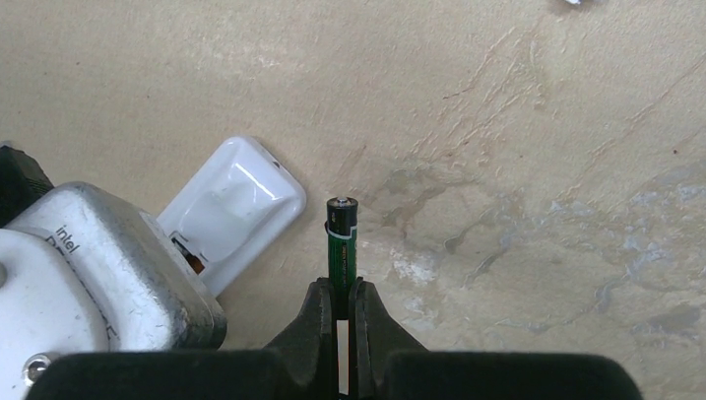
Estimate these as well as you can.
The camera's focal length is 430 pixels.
**What's the camera depth reading for the surface at (560,123) (millimetres)?**
192 mm.

**How far does the camera sit from the surface at (667,101) (millimetres)?**
184 mm.

**Camera-to-surface at (251,364) range (millimetres)?**
33 mm.

**How distant is the surface at (24,222) from the surface at (560,123) (millimetres)?**
195 mm.

**How far is the surface at (24,222) from where the picture was taken (millimetres)?**
76 mm.

